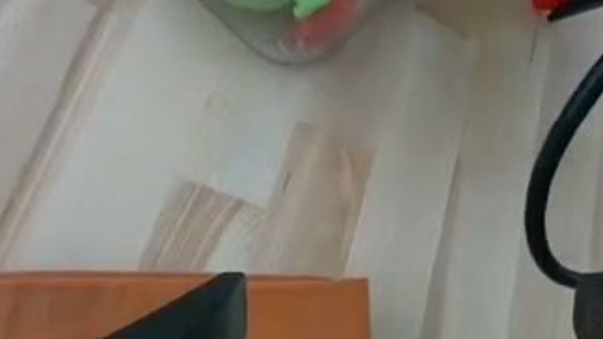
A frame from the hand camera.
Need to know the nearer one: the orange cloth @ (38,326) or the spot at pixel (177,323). spot at pixel (177,323)
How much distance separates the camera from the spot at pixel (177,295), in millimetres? 250
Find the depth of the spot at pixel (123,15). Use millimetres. 295
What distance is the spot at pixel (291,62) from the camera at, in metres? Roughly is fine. 0.31
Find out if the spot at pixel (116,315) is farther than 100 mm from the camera Yes.
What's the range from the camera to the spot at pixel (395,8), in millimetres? 338
